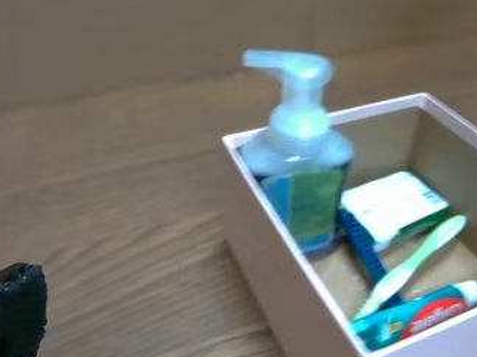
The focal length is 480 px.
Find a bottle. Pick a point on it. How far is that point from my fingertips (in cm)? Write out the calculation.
Where the fingertips would meet: at (267, 293), depth ≈ 9.5 cm
Bottle: at (298, 153), depth ≈ 32.2 cm
Forward = object depth - fingertip depth = 32.2 - 9.5 = 22.7 cm
Right of the fingertips ≈ 1.8 cm
Down from the fingertips ≈ -1.4 cm
Total distance = √(forward² + right² + down²) = √(22.7² + 1.8² + (-1.4)²) = 22.8 cm
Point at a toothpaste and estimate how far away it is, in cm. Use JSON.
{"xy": [405, 320], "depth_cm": 30.7}
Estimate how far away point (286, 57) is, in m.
0.313
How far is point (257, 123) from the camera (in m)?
0.554
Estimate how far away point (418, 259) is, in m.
0.358
